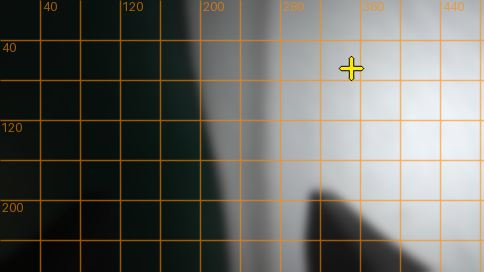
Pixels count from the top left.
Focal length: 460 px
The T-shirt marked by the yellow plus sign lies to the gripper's right.
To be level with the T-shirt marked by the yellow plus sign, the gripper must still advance 173 millimeters.
